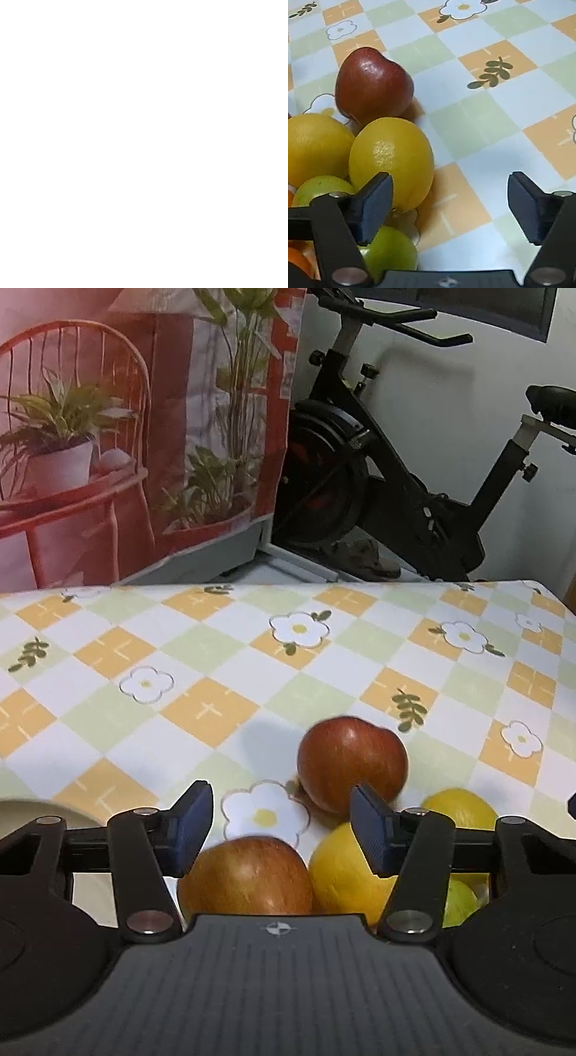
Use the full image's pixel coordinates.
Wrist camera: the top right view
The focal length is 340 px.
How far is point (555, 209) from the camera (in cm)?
9.6
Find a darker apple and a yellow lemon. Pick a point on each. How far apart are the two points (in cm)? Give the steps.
Darker apple: at (373, 85), depth ≈ 24.1 cm
Yellow lemon: at (391, 157), depth ≈ 19.1 cm
Difference across the image ≈ 4.8 cm
Depth difference = 24.1 - 19.1 = 5.0 cm
Total distance = √(difference across the image² + depth difference²) = √(4.8² + 5.0²) = 6.9 cm
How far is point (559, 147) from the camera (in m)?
0.23
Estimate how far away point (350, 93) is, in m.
0.25
